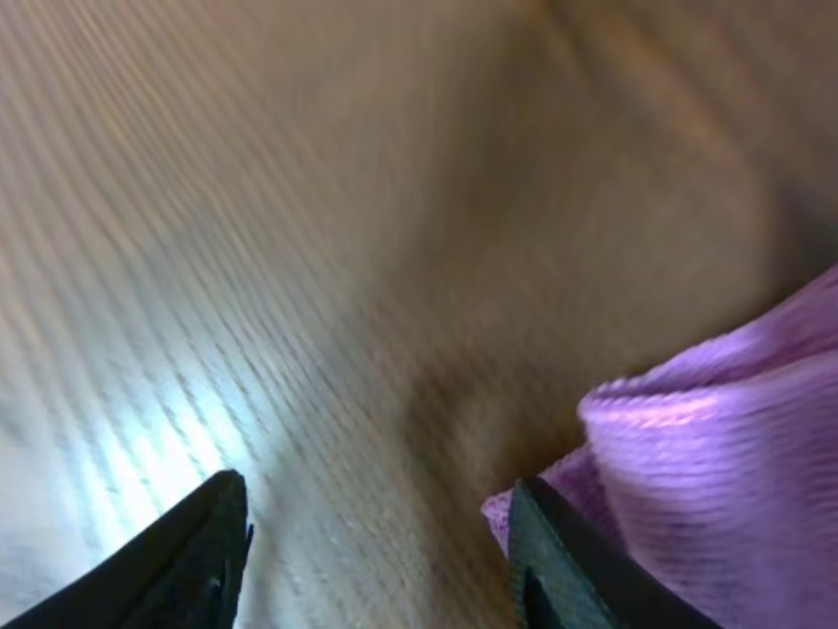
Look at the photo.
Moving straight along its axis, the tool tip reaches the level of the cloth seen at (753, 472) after 2.2 cm.
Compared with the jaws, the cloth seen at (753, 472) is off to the right.
